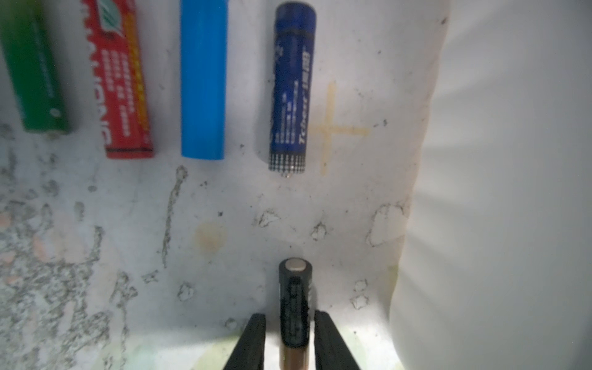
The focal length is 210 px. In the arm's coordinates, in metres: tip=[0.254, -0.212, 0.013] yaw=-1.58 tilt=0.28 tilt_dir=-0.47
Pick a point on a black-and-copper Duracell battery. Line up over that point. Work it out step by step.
Black-and-copper Duracell battery: pixel (294, 267)
Spot straight below the gripper: (290, 313)
Gap right in the picture: about 0.001 m
Gap up in the picture: about 0.026 m
Picture right, in the arm's axes = (cos(yaw), sin(yaw)) = (cos(-1.58), sin(-1.58)) = (-0.009, -1.000)
Picture up, in the arm's axes = (-sin(yaw), cos(yaw)) = (1.000, -0.009)
Move = gap right * picture right + gap up * picture up = 0.001 * (-0.009, -1.000) + 0.026 * (1.000, -0.009) = (0.026, -0.001) m
Goal = tip + move = (0.254, -0.212) + (0.026, -0.001) = (0.280, -0.213) m
Length of the move = sqrt(0.026^2 + (-0.001)^2) = 0.026 m
Lined up to begin with (within 0.02 m)? 0.026 >= 0.02, so no
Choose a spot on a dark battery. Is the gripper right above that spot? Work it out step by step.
Dark battery: pixel (294, 14)
Spot straight below the gripper: (290, 313)
Gap right in the picture: about 0.000 m
Gap up in the picture: about 0.106 m
Picture right, in the arm's axes = (cos(yaw), sin(yaw)) = (cos(-1.58), sin(-1.58)) = (-0.009, -1.000)
Picture up, in the arm's axes = (-sin(yaw), cos(yaw)) = (1.000, -0.009)
Move = gap right * picture right + gap up * picture up = 0.000 * (-0.009, -1.000) + 0.106 * (1.000, -0.009) = (0.106, -0.001) m
Goal = tip + move = (0.254, -0.212) + (0.106, -0.001) = (0.360, -0.213) m
Length of the move = sqrt(0.106^2 + (-0.001)^2) = 0.106 m
Lined up (within 0.02 m)? 0.106 >= 0.02, so no
